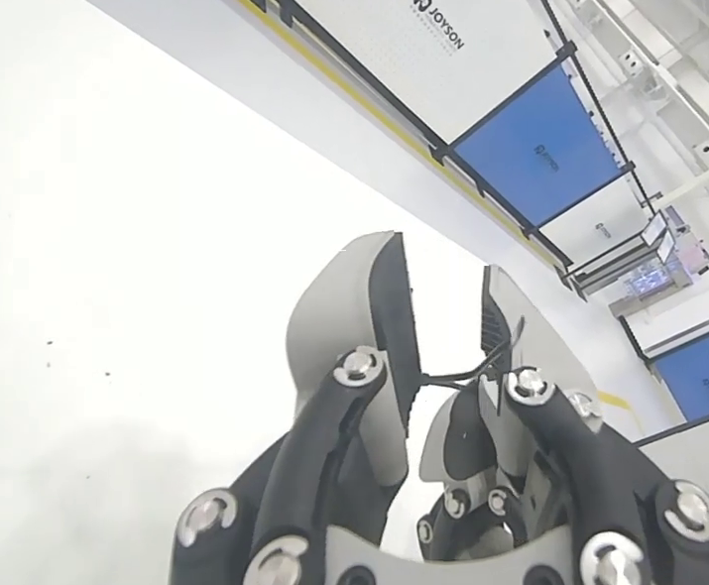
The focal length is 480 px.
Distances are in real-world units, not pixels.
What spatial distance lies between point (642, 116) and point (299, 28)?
5.134 m

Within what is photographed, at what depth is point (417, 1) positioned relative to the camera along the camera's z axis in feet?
6.625

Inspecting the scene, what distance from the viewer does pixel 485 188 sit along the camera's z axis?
3000 millimetres

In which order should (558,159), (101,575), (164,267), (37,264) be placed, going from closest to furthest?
1. (101,575)
2. (37,264)
3. (164,267)
4. (558,159)

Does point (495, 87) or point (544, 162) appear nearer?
point (495, 87)

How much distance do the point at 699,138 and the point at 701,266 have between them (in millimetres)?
2365

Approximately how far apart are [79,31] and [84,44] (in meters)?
0.012

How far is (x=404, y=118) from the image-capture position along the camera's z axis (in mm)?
2619

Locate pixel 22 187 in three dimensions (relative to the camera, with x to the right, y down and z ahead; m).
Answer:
(-0.175, -0.058, 0.284)

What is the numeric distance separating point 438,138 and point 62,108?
101.92 inches

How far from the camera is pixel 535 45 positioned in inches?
83.85

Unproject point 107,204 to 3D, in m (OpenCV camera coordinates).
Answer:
(-0.148, -0.056, 0.314)

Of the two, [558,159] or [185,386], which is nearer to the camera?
[185,386]

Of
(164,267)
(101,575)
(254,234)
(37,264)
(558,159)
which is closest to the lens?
(101,575)

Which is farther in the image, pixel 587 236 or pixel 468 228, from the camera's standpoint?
pixel 587 236

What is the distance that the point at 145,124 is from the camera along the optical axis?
37.1 cm

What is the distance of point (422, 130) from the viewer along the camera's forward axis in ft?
8.631

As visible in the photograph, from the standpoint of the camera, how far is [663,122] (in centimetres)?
499.5

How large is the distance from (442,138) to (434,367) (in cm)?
245.4

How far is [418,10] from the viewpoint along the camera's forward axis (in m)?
2.053

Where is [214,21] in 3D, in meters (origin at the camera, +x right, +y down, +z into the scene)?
(-0.495, -1.003, 1.736)

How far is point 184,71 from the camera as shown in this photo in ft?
1.436

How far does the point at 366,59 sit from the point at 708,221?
4.996 m
